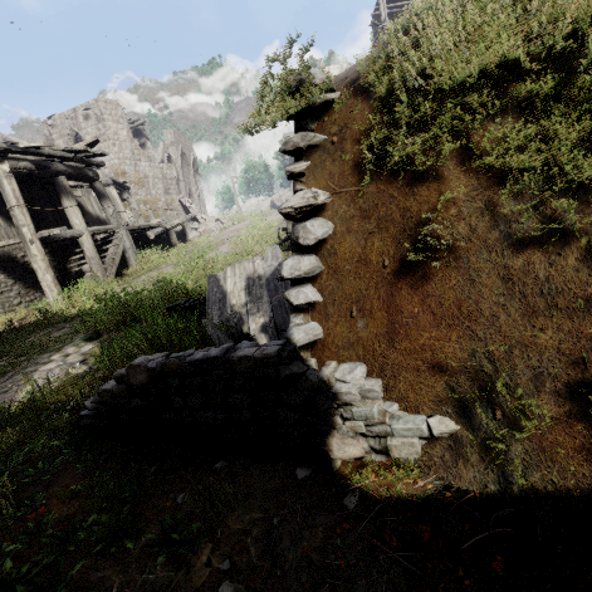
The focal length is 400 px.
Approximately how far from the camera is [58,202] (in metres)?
16.0

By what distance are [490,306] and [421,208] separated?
84cm

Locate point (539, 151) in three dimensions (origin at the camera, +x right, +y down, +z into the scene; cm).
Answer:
(158, -94, 256)

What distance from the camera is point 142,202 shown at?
28502 mm

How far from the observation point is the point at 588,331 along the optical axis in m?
2.34

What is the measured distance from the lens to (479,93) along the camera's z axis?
2758 mm

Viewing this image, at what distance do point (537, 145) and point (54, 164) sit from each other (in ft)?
47.4

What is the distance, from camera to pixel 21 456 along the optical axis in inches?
169

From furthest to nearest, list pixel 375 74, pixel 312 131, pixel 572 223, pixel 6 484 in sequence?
pixel 6 484 > pixel 312 131 > pixel 375 74 > pixel 572 223

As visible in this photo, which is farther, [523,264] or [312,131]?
[312,131]

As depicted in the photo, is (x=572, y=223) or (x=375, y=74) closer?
(x=572, y=223)

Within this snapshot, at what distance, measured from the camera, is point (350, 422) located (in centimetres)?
307

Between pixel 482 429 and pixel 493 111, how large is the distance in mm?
2145

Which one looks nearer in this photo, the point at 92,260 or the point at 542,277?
the point at 542,277

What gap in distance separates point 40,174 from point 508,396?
14.3 meters

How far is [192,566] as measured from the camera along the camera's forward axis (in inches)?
103

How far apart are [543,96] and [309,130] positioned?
169cm

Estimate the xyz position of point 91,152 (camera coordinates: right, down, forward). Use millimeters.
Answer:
(-7051, -4953, 13646)

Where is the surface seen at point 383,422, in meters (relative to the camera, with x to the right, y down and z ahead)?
(0.64, 0.92, 2.97)

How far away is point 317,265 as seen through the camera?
3305 mm

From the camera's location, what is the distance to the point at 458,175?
9.18 feet

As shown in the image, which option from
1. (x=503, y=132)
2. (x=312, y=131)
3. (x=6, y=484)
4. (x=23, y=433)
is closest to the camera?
(x=503, y=132)

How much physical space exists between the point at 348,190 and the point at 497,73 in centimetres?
127
